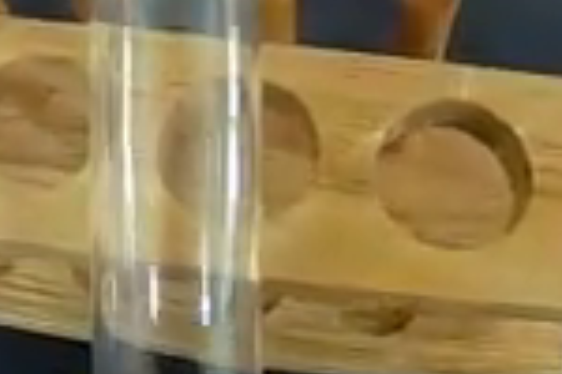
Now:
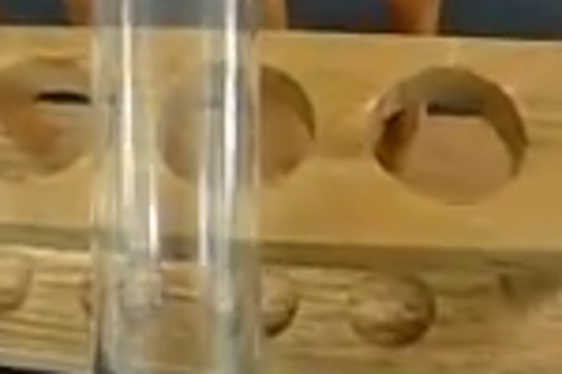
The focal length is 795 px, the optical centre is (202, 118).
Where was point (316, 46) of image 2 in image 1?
[323, 65]
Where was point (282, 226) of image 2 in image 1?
[283, 264]
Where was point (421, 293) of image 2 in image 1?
hidden
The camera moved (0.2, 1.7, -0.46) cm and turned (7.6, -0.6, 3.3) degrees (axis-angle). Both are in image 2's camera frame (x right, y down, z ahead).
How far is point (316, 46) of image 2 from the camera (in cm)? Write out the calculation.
In image 1: (323, 65)
Lens distortion: small
With the camera's turn undone = (323, 65) rotated by (-7.6, 0.6, -3.3) degrees = (331, 163)
Parallax in y = 163 - 46 = 117 px
Pixels from centre = 163 - 118 = 45 px
Depth = (focal length × move down - pixels from centre × move ahead) / parallax = (795 × 1.7 - 45 × (-0.46)) / 117 = (1351.5 - (-20.7)) / 117 = 1372.2 / 117 = 11.7 cm
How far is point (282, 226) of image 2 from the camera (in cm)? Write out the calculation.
In image 1: (283, 264)
Lens distortion: small
With the camera's turn undone = (283, 264) rotated by (-7.6, 0.6, -3.3) degrees = (306, 371)
Parallax in y = 371 - 226 = 145 px
Pixels from centre = 371 - 118 = 253 px
Depth = (focal length × move down - pixels from centre × move ahead) / parallax = (795 × 1.7 - 253 × (-0.46)) / 145 = (1351.5 - (-116.38)) / 145 = 1467.88 / 145 = 10.1 cm
